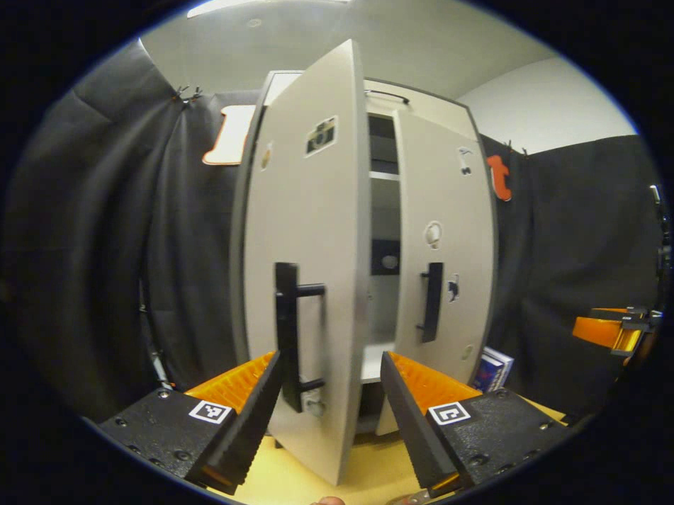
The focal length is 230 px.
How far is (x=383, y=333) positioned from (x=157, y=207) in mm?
849

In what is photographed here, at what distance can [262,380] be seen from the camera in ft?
0.316

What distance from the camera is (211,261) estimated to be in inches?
24.63

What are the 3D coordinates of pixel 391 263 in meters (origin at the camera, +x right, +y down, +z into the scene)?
(0.161, 0.038, 0.653)

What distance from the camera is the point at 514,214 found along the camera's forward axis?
0.792 metres

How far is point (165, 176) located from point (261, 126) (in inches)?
18.73

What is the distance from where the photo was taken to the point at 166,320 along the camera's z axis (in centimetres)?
55.4

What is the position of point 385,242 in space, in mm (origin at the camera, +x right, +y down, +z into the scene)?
(143, -33, 651)

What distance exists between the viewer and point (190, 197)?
1.973 ft

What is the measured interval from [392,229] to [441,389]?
0.607 meters

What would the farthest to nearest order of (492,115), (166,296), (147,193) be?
(492,115) → (166,296) → (147,193)

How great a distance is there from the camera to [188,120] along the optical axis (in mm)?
580

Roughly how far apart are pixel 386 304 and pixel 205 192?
695 millimetres

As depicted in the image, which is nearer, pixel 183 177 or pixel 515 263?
pixel 183 177

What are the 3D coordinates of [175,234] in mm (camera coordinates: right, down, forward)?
(-516, -69, 589)

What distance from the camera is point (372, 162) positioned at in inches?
25.46

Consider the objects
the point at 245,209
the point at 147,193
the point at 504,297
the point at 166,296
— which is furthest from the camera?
the point at 504,297

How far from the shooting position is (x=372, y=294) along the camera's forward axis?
2.118 feet

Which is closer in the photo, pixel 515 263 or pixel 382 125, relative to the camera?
pixel 382 125

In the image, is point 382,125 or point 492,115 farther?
point 492,115

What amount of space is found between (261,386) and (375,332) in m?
0.616

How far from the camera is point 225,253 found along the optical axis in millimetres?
633

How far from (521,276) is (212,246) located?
4.186 ft
